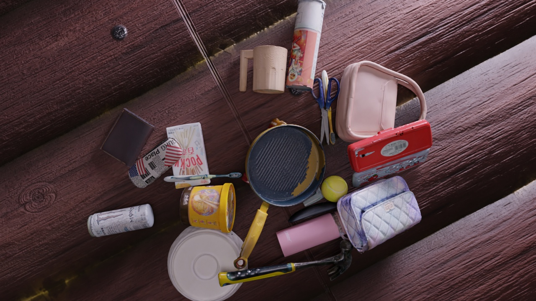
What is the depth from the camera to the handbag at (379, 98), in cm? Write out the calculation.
Opposite edges: (337, 102), (426, 102)
Real size across the view ≈ 22.3 cm
Size in pixels = 426 − 337 = 89 px
Focal length ≈ 380 px
Distance from the camera = focal length × real size / size in pixels = 380 × 22.3 / 89 = 95.2 cm
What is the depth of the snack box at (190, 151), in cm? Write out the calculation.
Opposite edges: (182, 124), (193, 185)
Real size across the view ≈ 15.7 cm
Size in pixels = √((193 − 182)² + (185 − 124)²) = 62 px
Distance from the camera = focal length × real size / size in pixels = 380 × 15.7 / 62 = 96.2 cm
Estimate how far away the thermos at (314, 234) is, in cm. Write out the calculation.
Opposite edges: (280, 245), (340, 222)
Real size across the view ≈ 15.9 cm
Size in pixels = √((340 − 280)² + (245 − 222)²) = 64 px
Distance from the camera = focal length × real size / size in pixels = 380 × 15.9 / 64 = 94.4 cm
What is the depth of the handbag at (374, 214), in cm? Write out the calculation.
Opposite edges: (343, 229), (414, 195)
Real size across the view ≈ 18.8 cm
Size in pixels = √((414 − 343)² + (229 − 195)²) = 79 px
Distance from the camera = focal length × real size / size in pixels = 380 × 18.8 / 79 = 90.4 cm
